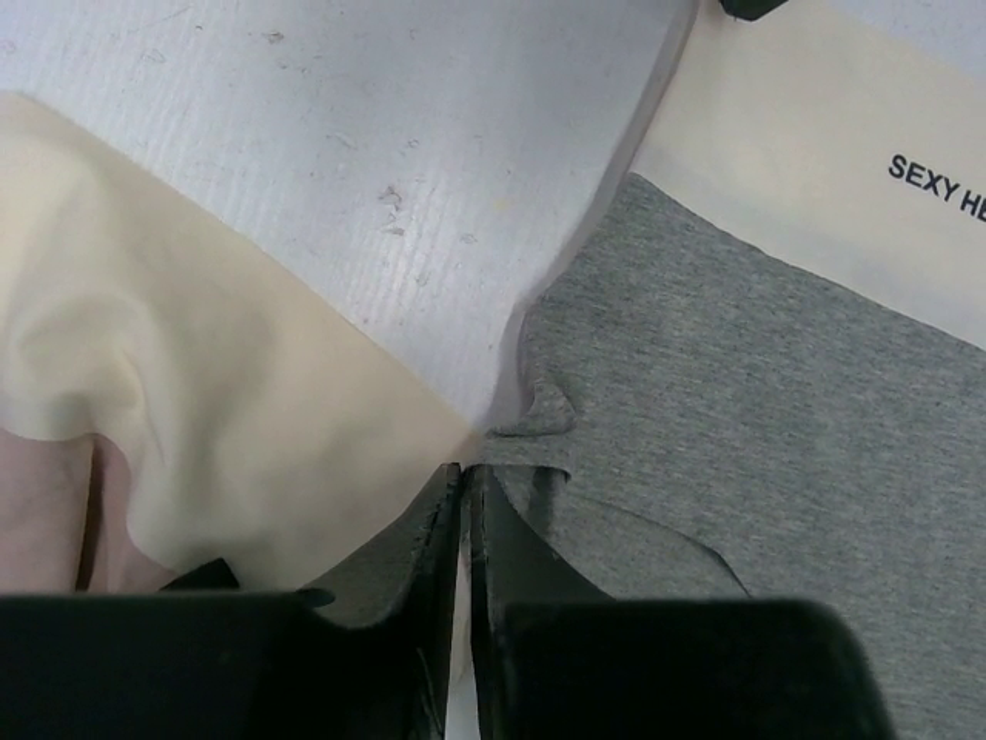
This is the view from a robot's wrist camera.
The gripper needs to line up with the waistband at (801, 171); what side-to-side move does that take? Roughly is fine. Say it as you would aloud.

nine centimetres to the right

